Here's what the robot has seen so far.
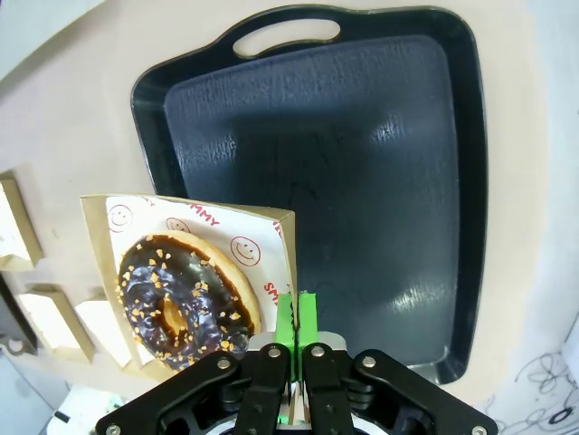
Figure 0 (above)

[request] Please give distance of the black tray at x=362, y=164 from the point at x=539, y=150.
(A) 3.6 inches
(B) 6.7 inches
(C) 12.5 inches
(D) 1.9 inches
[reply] (B)
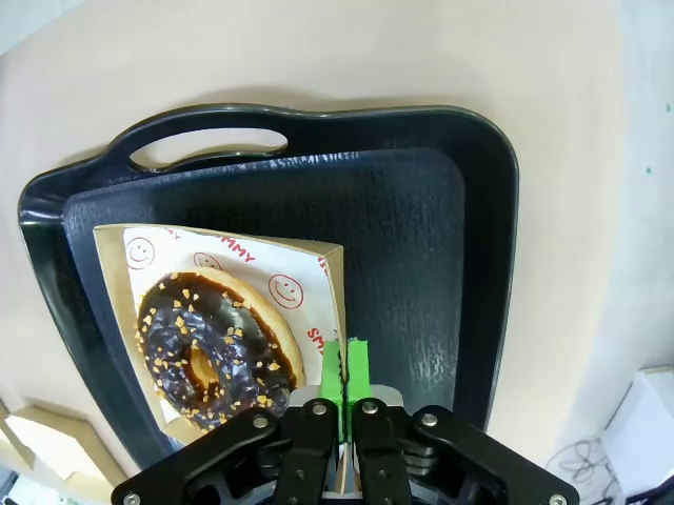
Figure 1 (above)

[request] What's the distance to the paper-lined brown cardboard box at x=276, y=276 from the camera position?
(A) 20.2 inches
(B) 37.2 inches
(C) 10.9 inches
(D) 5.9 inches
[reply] (D)
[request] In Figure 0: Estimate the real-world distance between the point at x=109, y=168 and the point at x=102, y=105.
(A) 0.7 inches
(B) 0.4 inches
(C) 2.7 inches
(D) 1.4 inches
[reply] (C)
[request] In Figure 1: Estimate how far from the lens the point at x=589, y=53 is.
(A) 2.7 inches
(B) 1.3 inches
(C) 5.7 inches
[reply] (C)
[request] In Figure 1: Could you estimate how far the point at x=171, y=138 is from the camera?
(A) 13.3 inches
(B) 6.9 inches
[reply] (B)
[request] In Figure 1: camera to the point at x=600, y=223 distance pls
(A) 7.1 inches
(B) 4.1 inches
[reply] (A)
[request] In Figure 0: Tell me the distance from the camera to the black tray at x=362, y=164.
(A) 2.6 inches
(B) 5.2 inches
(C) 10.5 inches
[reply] (C)
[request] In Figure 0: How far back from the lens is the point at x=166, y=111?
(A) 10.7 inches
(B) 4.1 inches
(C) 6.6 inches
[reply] (A)
